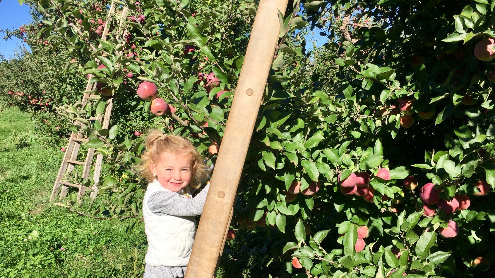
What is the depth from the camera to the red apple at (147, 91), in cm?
140.5
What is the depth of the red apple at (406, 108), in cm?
152.8
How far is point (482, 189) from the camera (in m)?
1.249
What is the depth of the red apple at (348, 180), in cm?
138.0
